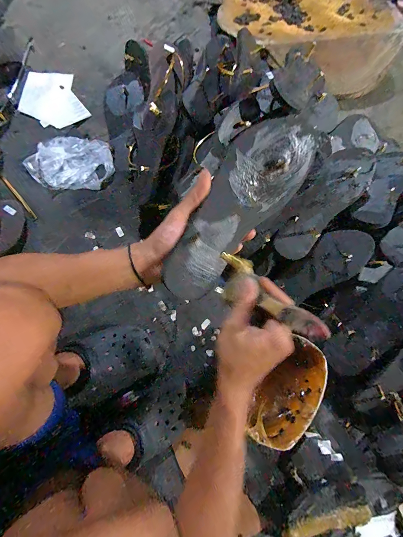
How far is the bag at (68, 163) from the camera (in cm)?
65.7
